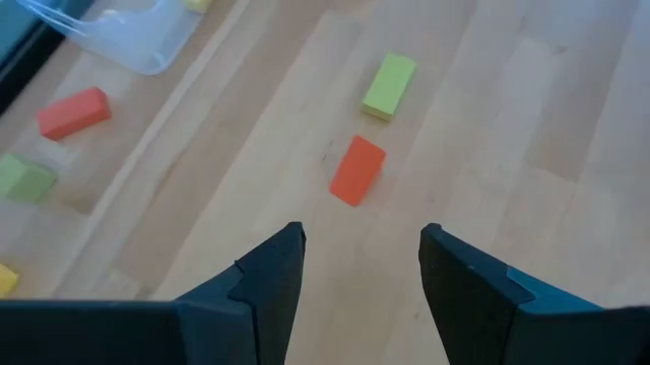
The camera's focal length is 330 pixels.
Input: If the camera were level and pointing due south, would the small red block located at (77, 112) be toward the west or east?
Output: East.
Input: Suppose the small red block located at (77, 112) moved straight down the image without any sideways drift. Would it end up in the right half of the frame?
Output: No.
